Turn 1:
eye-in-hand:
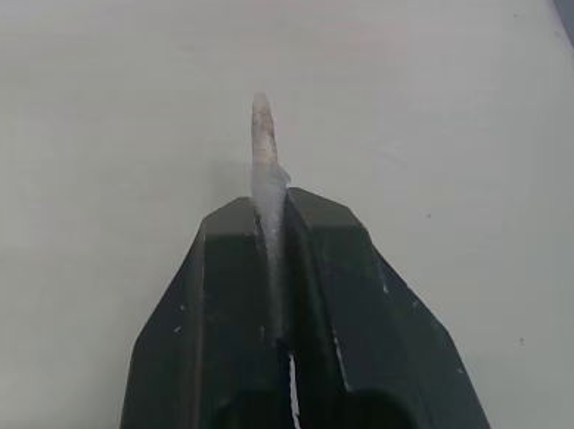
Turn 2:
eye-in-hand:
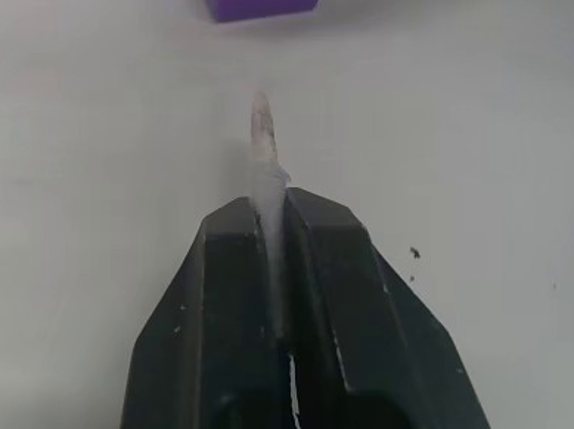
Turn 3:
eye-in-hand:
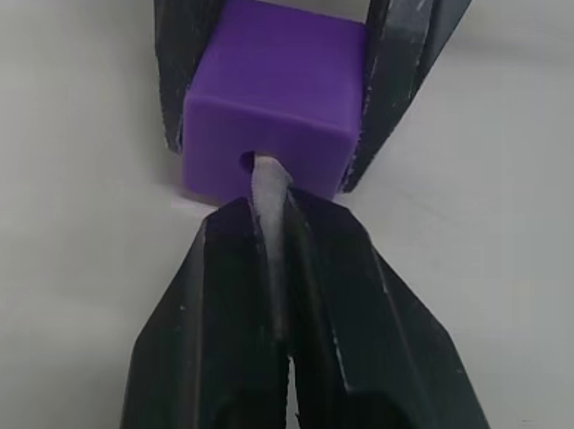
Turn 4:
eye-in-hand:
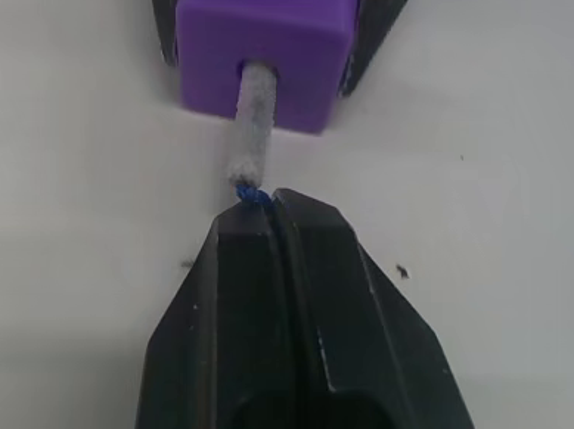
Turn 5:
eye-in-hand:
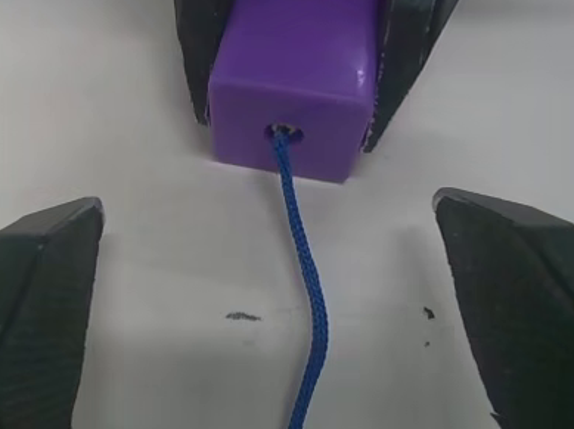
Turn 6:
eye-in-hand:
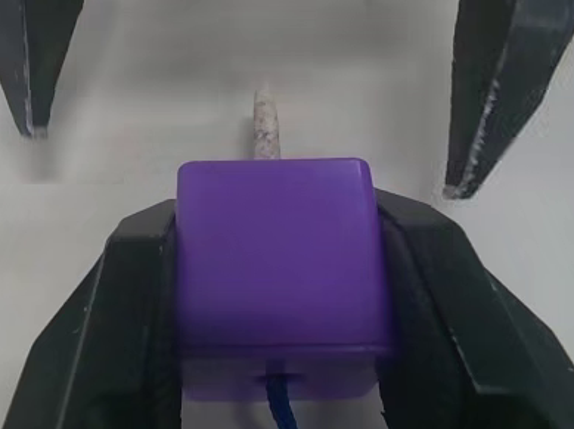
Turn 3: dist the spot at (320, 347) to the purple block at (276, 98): 4.5 centimeters
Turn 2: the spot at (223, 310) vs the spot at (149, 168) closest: the spot at (223, 310)
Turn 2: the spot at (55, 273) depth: 10.5 centimeters
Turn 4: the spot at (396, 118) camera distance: 11.8 centimeters
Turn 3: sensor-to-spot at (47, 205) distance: 10.9 centimeters
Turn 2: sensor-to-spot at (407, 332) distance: 6.8 centimeters
